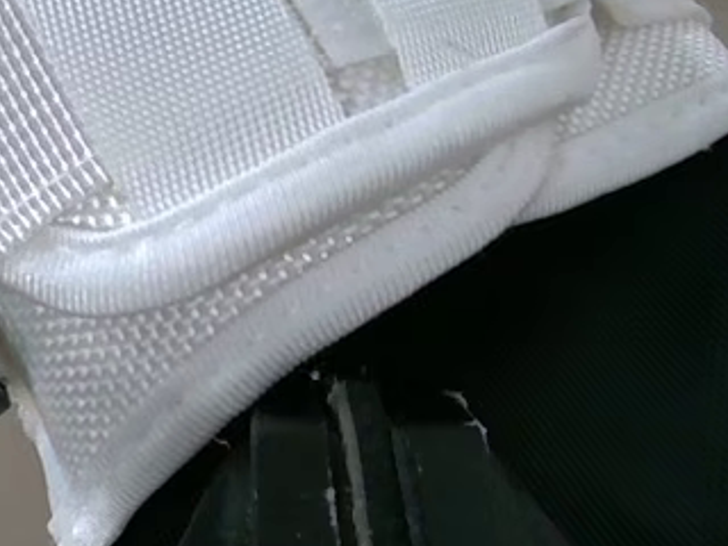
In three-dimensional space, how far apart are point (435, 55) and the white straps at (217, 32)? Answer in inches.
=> Somewhere around 0.9 inches.
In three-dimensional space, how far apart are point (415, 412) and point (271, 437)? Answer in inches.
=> Somewhere around 0.5 inches.
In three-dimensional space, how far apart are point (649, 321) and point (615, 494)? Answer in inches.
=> Somewhere around 0.9 inches.
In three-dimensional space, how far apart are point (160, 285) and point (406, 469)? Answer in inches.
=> Somewhere around 1.1 inches.
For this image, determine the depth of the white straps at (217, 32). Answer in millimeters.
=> 86 millimeters from the camera.
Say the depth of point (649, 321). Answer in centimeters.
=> It's roughly 10.4 centimeters from the lens.
